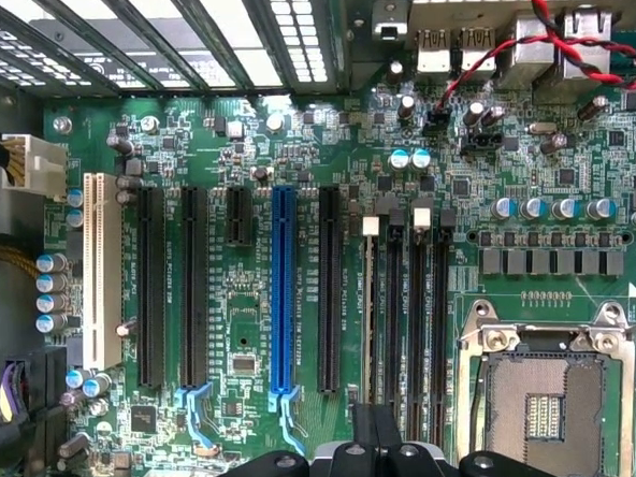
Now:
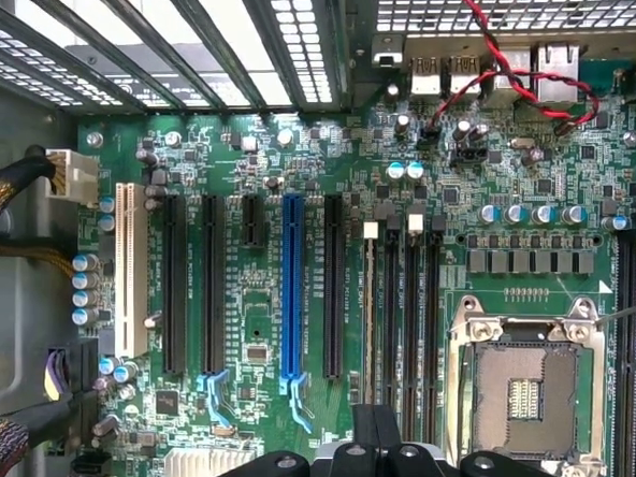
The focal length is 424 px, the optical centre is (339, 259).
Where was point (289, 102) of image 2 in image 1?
[279, 83]
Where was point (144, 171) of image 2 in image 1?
[117, 160]
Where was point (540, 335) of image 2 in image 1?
[562, 345]
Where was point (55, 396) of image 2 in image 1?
[8, 417]
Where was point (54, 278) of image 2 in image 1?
[15, 281]
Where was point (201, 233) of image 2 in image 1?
[181, 230]
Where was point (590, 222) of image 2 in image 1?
[619, 218]
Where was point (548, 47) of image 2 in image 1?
[576, 15]
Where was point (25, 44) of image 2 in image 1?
out of view
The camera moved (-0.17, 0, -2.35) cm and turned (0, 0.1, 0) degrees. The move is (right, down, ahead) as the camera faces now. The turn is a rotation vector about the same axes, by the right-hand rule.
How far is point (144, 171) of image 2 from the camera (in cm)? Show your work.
In image 1: (117, 160)
Lens distortion: small
Without the rotation = (117, 160) rotated by (0, -0.1, 0) degrees = (116, 160)
Disparity in x = 116 - 144 = -28 px
Pixels from centre = 116 - 339 = -223 px
Depth = (focal length × move right - pixels from centre × move ahead) / disparity = (424 × (-0.17) - (-223) × (-2.35)) / (-28) = (-72.08 - 524.05) / (-28) = -596.13 / (-28) = 21.3 cm
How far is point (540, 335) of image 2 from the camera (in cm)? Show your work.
In image 1: (562, 345)
Lens distortion: small
Without the rotation = (562, 345) rotated by (0, -0.1, 0) degrees = (561, 345)
Disparity in x = 561 - 540 = 21 px
Pixels from centre = 561 - 339 = 222 px
Depth = (focal length × move right - pixels from centre × move ahead) / disparity = (424 × (-0.17) - 222 × (-2.35)) / 21 = (-72.08 - (-521.7)) / 21 = 449.62 / 21 = 21.4 cm
